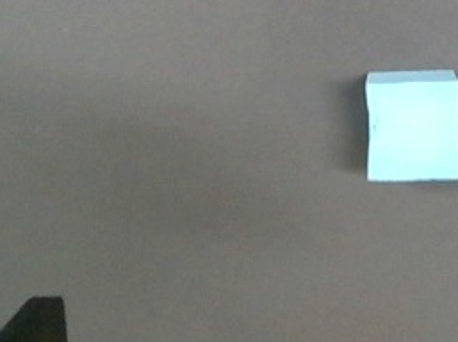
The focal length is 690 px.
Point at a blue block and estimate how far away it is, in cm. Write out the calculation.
Location: (412, 105)
Endpoints: (412, 72), (414, 181)
Size in pixels = √((414 - 412)² + (181 - 72)²) = 109 px
Actual size ≈ 7.4 cm
Depth = focal length × actual size / size in pixels = 690 × 7.4 / 109 = 46.8 cm
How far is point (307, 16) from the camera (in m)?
0.484
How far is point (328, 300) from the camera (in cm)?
51.1
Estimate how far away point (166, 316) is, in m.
0.528
